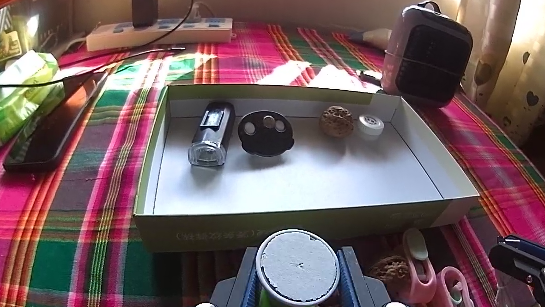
Given the small white disc and the black flashlight, return the one farther from the camera. Answer in a sentence.
=> The farther one is the small white disc.
How far from the camera would you say the charger is? Roughly is fine. Tell me briefly.
=> Roughly 14 in from the viewpoint.
Let me know the depth of the black round case. Roughly is fine. Tell me briefly.
=> Estimated at 9 in.
i need the depth for the shallow box
Roughly is fine. Answer in a sentence.
=> I'd say 8 in.
How far back from the lens is the walnut? Roughly is fine. Answer in a sentence.
=> That's 10 in.
